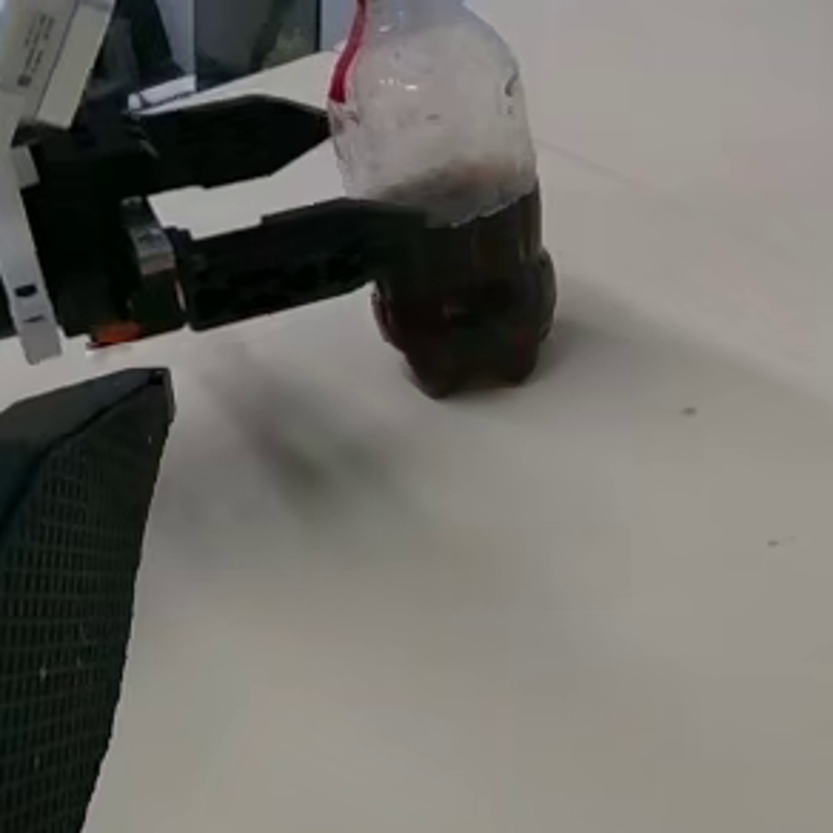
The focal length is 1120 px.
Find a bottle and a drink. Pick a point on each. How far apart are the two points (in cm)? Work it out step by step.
Bottle: pixel (429, 98), depth ≈ 32.7 cm
Drink: pixel (466, 309), depth ≈ 35.2 cm
Offset in the image plane ≈ 6.3 cm
Depth offset = 35.2 - 32.7 = 2.5 cm
Distance = sqrt(offset in the image plane^2 + depth offset^2) = sqrt(6.3^2 + 2.5^2) = 6.8 cm
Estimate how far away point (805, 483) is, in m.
0.308
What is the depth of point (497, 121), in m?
0.336
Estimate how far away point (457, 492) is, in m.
0.334
